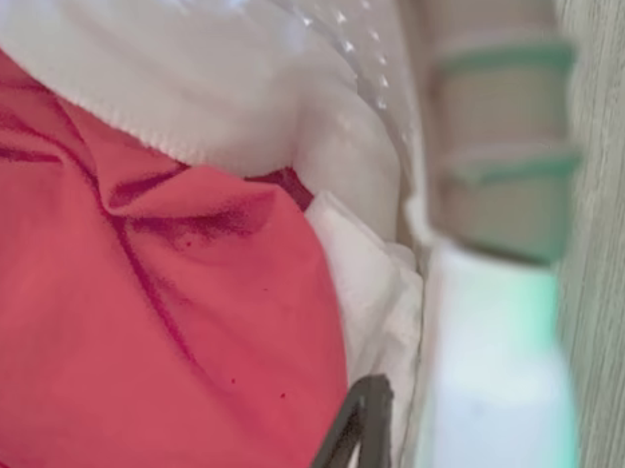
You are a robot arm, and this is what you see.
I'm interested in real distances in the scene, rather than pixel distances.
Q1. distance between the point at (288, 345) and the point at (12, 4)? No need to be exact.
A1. approx 10 centimetres

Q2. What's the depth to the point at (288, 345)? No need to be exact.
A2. I'd estimate 15 centimetres.

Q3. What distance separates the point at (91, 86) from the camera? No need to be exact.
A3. 16 centimetres or so.

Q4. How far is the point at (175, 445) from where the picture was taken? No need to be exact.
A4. Close to 16 centimetres.

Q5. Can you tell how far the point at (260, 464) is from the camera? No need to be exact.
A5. The camera is 16 centimetres from the point at (260, 464).

